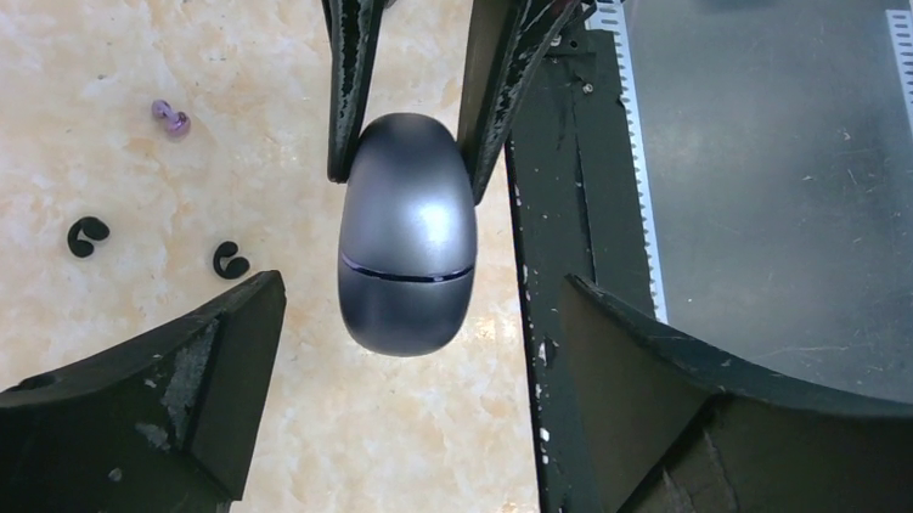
### Please, the length of the case?
A) 5 cm
B) 8 cm
A

### Looking at this photo, what's the depth of the case?
A) 58 cm
B) 9 cm
C) 31 cm
D) 17 cm
B

